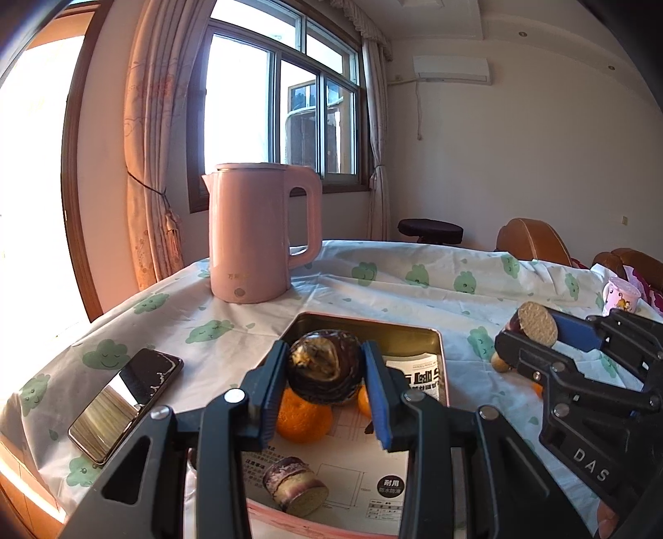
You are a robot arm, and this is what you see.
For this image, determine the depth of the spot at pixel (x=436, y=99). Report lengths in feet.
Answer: 6.1 feet
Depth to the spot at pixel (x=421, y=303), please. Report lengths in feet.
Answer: 1.2 feet
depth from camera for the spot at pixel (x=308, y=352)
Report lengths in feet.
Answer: 0.3 feet
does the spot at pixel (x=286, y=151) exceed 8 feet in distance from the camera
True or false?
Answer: False
